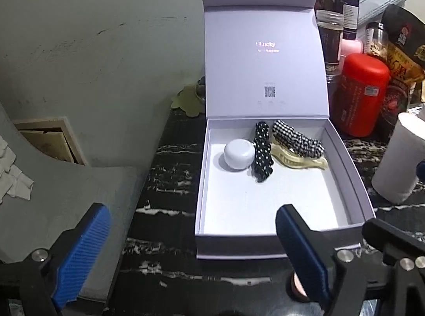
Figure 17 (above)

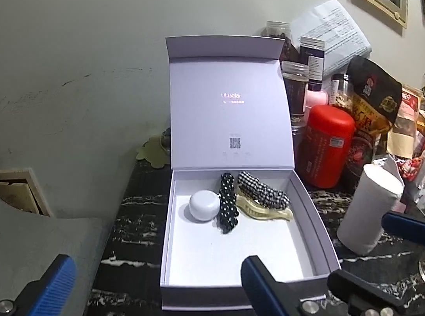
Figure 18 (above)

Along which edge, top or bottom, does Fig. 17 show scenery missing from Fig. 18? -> bottom
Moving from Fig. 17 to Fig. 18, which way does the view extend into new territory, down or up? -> up
